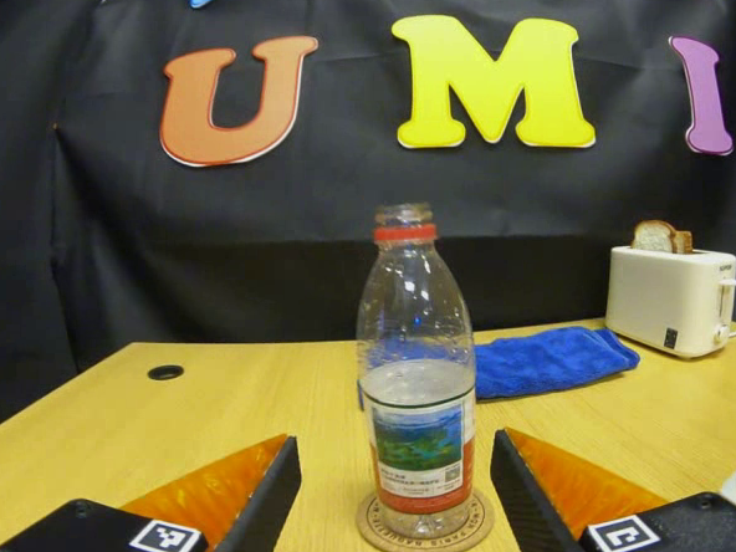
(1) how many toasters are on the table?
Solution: There is one toaster on the table.
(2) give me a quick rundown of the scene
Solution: A clear plastic bottle stands on a round coaster on a wooden table, between two gripper fingers. Behind it are a folded cloth and, to the right, a toaster with bread in it. A dark backdrop with big colourful letters hangs at the back.
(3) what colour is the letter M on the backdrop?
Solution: bright yellow
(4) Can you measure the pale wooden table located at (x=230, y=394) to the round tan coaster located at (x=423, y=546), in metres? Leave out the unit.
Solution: 0.287
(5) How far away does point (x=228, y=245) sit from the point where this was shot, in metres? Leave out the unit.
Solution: 0.562
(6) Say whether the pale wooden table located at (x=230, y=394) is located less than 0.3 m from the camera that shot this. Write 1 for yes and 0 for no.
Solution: 0
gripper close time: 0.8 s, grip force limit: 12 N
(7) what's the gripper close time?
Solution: 0.8 s
